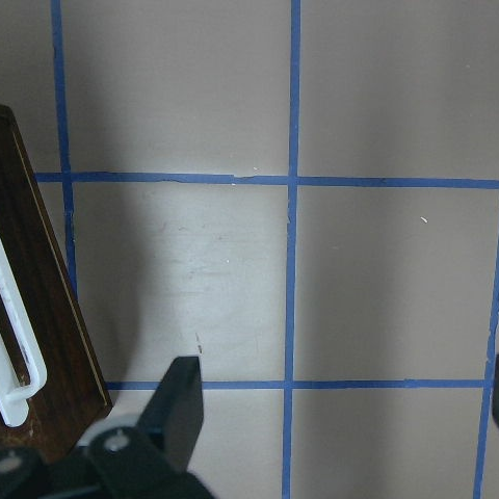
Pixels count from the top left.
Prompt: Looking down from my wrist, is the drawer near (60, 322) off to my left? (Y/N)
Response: Y

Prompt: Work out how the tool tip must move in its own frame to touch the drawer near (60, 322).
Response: 27.1 cm left, 10.3 cm down, 30.9 cm forward

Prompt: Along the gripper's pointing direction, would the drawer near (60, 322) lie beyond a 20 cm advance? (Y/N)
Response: Y

